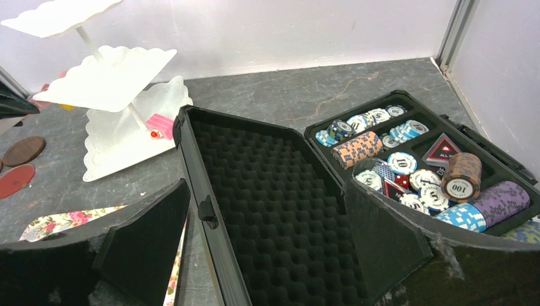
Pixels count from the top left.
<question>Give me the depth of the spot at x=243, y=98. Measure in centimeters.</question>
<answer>63.8</answer>
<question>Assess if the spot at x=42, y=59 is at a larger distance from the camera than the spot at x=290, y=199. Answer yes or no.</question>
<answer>yes</answer>
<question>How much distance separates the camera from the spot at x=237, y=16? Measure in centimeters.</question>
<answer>62.6</answer>
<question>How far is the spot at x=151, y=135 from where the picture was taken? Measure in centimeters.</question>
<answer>57.5</answer>
